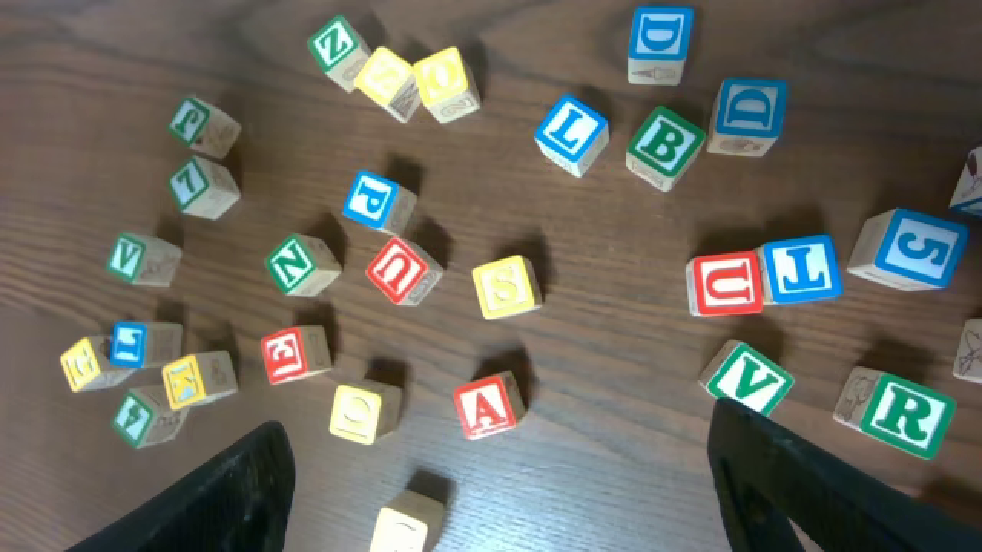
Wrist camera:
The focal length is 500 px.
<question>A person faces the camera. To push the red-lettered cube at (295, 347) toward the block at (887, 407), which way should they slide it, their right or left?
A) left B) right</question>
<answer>A</answer>
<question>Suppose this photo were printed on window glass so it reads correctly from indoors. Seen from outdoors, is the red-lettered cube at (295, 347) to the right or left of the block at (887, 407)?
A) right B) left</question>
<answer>A</answer>
